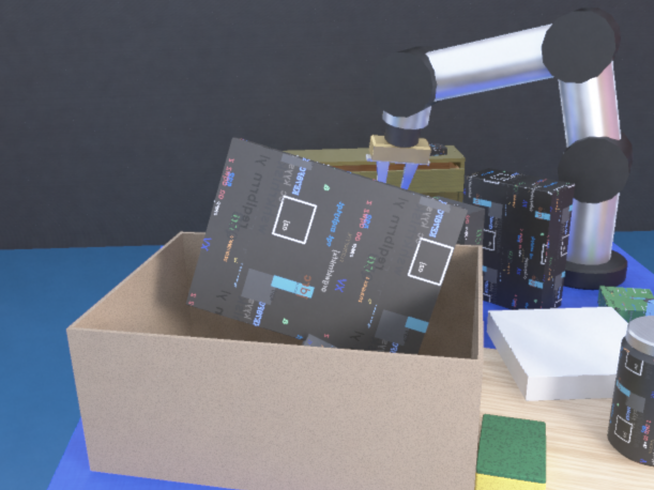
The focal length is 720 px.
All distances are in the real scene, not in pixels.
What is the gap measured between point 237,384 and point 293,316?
0.167 m

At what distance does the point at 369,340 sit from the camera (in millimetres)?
833

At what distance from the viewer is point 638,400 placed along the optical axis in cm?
73.3

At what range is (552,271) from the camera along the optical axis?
42.56 inches

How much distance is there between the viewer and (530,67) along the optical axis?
1133 millimetres

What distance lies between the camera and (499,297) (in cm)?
113.0

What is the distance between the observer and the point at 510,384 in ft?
2.983

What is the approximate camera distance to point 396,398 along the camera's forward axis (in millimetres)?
650

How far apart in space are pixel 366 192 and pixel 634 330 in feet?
1.031

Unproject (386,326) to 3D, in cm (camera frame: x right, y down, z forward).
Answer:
(6.9, 9.5, 83.1)

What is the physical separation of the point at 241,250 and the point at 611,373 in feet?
1.529

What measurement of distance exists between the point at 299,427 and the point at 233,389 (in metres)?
0.072

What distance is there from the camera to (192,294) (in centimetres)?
82.8

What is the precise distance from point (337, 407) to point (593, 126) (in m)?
0.698

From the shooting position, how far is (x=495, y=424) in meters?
0.770

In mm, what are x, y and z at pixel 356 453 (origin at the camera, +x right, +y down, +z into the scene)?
(29, 199, 679)

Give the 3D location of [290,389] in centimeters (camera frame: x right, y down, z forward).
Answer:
(-3.4, 13.7, 66.9)
